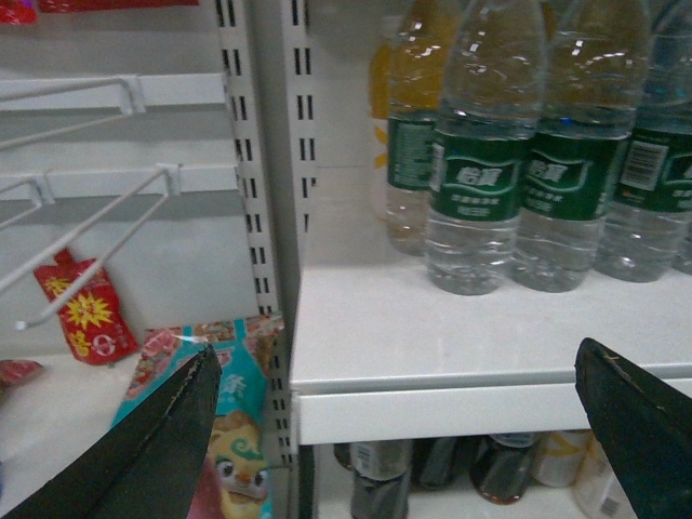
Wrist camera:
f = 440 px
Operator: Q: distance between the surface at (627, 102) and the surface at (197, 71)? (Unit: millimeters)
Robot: Roughly 419mm in a straight line.
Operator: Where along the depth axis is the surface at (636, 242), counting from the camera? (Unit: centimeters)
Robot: Looks like 32.8cm.
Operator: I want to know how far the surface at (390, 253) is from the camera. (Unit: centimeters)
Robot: The depth is 39.3cm.
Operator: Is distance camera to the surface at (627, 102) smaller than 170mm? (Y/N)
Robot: N
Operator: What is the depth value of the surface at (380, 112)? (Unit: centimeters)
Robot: It's 39.9cm away.
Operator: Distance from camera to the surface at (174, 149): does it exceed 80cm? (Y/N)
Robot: N
